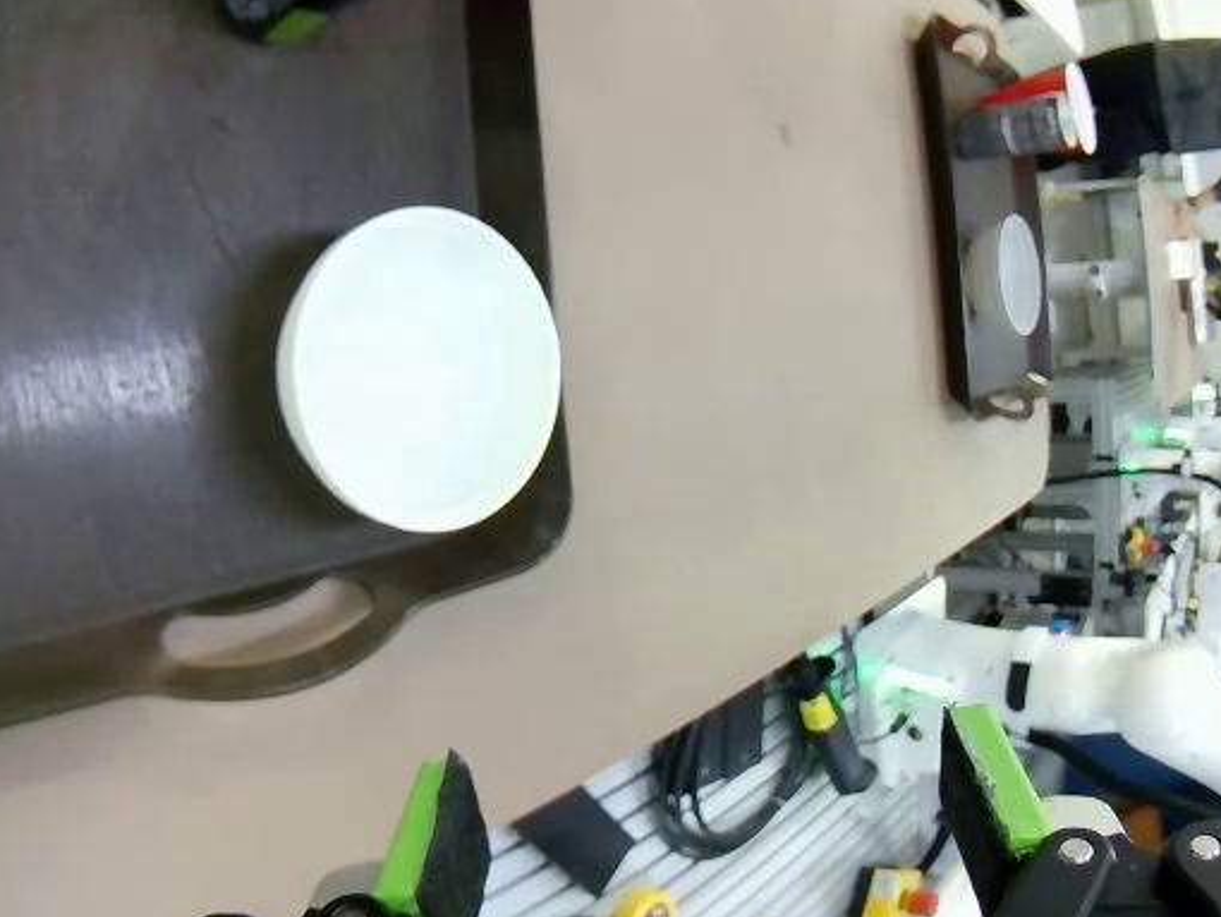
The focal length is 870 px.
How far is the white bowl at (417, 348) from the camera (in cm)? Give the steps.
Actual size ≈ 11.0 cm
Edges: (418, 207), (418, 530)
Apparent size = 530 − 207 = 323 px
Depth = focal length × actual size ÷ apparent size = 870 × 11.0 ÷ 323 = 29.6 cm
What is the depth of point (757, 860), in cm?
80.0
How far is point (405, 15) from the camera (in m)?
0.336
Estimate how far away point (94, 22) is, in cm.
23.2
